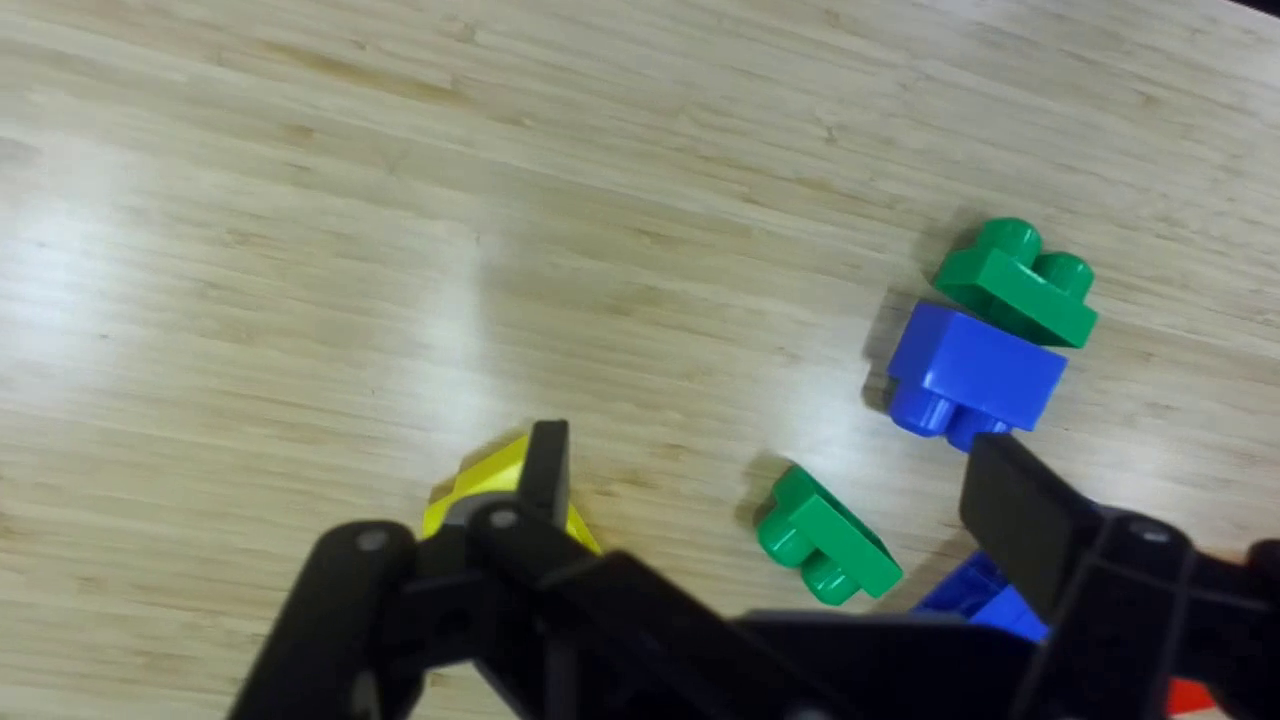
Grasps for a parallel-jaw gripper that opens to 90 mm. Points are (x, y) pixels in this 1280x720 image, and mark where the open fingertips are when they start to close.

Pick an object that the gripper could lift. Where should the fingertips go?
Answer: [[770, 578], [856, 490]]

